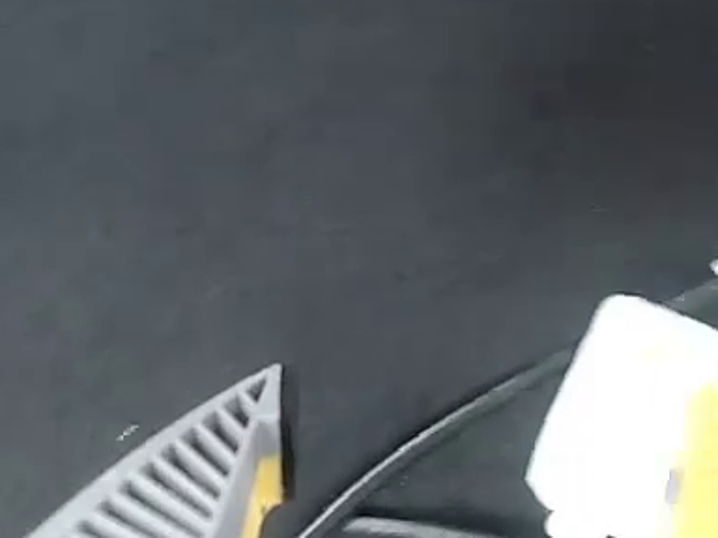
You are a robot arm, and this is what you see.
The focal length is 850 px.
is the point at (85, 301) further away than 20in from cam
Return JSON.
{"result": false}
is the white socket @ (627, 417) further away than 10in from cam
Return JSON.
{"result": false}
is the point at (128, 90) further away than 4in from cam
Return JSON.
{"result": true}
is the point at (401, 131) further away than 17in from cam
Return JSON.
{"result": false}
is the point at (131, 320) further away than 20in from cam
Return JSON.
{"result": false}
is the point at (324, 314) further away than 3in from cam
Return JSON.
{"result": true}
